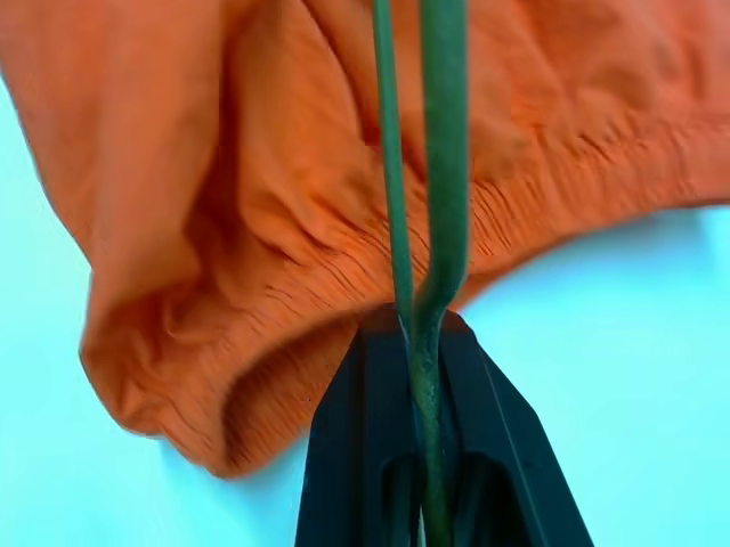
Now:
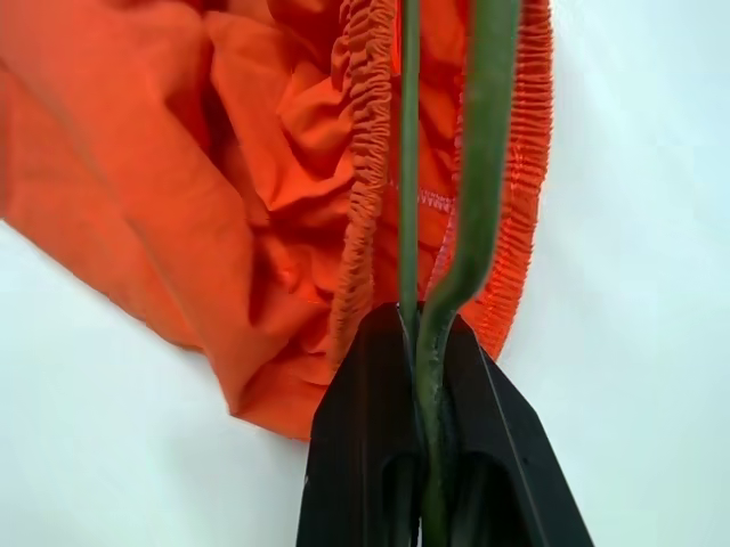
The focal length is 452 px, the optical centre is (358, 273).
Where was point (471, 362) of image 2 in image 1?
on the gripper
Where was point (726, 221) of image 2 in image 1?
out of view
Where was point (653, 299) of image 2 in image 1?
out of view
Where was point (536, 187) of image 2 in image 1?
moved
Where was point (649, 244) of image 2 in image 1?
out of view
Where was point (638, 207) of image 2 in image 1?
out of view
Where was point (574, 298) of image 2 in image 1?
out of view
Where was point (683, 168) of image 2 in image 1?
out of view
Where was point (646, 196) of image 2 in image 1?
out of view
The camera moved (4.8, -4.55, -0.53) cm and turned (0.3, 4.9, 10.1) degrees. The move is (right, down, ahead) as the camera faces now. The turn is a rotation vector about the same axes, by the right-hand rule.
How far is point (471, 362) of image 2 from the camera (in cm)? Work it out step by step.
Same point in image 1: it moves with the camera, so can't triangulate
Depth by eye ≈ 6.8 cm
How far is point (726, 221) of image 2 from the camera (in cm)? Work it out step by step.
Same point in image 1: out of view, so can't triangulate
Depth by eye ≈ 24.3 cm
